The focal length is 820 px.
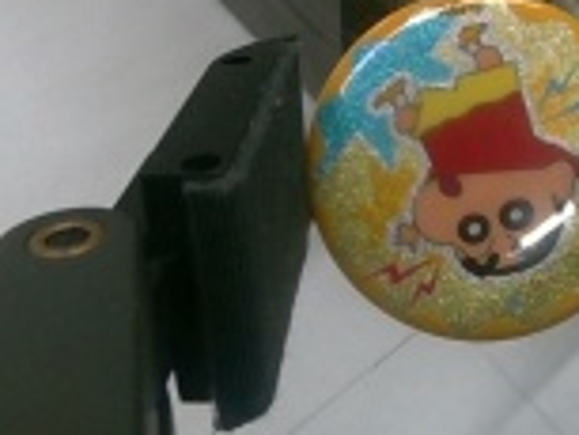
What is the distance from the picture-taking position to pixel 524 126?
0.296ft

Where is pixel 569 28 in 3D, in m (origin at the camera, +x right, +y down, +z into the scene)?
(0.032, -0.022, 0.091)

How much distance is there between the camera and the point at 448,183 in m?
0.092

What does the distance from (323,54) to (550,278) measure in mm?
139

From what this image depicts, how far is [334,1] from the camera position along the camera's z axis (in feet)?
0.641

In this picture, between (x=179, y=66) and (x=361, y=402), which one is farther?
(x=179, y=66)

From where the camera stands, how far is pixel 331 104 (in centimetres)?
9.6

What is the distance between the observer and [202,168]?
0.271 feet

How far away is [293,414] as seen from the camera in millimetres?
200

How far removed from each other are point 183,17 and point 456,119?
19.0 cm

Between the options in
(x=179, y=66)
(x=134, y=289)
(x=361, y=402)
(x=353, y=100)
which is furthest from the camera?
(x=179, y=66)

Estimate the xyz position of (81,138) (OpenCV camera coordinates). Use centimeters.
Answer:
(-5.8, -2.3, 24.6)

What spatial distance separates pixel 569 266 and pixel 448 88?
0.025m

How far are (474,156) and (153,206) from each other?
0.035m

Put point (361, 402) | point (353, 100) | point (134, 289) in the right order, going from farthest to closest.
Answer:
point (361, 402) → point (353, 100) → point (134, 289)

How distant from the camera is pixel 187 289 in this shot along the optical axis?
0.083m

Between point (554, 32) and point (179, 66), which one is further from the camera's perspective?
point (179, 66)

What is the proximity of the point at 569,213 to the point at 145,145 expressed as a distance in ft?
0.556

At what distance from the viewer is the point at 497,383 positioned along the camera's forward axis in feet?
0.653

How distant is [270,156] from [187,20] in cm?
18.9

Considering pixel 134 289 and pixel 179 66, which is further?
pixel 179 66

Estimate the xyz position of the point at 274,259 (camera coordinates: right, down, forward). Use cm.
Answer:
(-0.1, 0.4, 8.8)

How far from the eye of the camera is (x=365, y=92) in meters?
0.094
